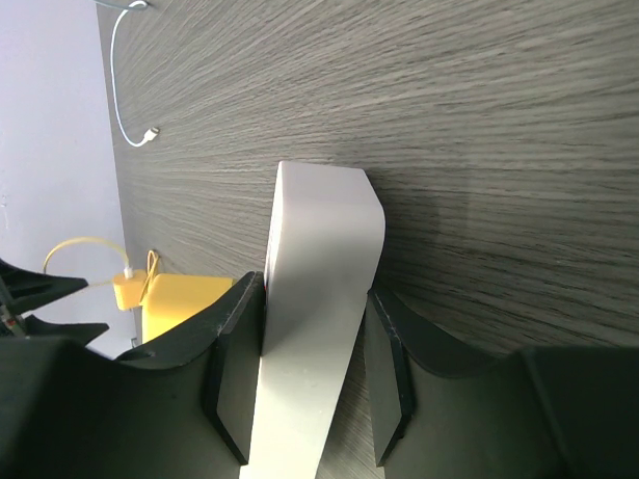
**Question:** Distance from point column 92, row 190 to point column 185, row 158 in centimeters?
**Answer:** Approximately 48.4cm.

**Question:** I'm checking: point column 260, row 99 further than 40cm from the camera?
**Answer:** No.

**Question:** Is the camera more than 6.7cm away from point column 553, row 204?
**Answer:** Yes.

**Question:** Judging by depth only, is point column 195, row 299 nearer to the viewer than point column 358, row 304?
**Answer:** No.

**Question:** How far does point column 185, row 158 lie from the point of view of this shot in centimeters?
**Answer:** Around 34.8cm.

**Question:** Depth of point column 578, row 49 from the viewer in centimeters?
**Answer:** Estimated at 8.9cm.

